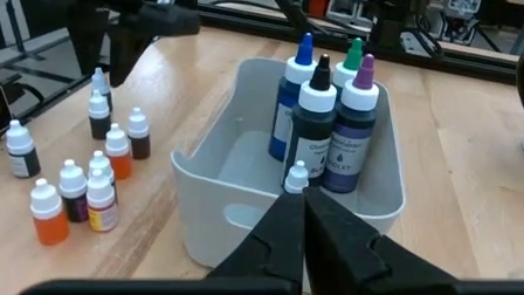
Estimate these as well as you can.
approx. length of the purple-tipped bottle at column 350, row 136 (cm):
11.7
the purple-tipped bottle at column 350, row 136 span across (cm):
3.0
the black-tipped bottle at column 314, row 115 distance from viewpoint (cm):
28.4
